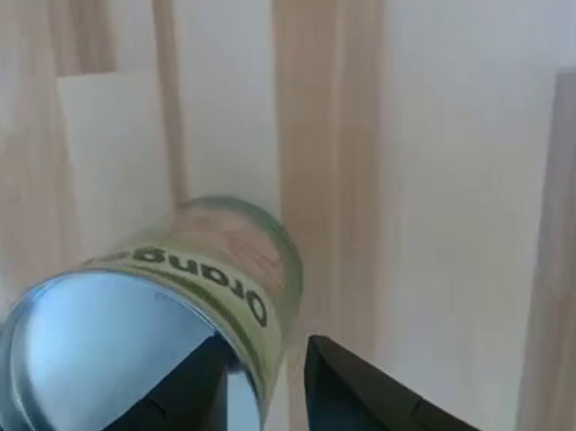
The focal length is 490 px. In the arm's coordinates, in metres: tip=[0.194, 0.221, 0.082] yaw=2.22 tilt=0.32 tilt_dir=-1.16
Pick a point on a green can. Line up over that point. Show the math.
Green can: at (200, 279)
Spot straight below the gripper: (269, 359)
Offset right in the picture ≈ -0.015 m
Offset up in the picture ≈ 0.019 m
Picture right, in the arm's axes = (cos(yaw), sin(yaw)) = (cos(2.22), sin(2.22)) = (-0.605, 0.797)
Picture up, in the arm's axes = (-sin(yaw), cos(yaw)) = (-0.797, -0.605)
Move = offset right × picture right + offset up × picture up = -0.015 × (-0.605, 0.797) + 0.019 × (-0.797, -0.605) = (-0.006, -0.023) m
New position = tip + move = (0.194, 0.221) + (-0.006, -0.023) = (0.188, 0.198) m
Distance to move = √((-0.006)² + (-0.023)²) = 0.024 m
Lined up before moving (within 0.02 m)? 0.024 ≥ 0.02, so no
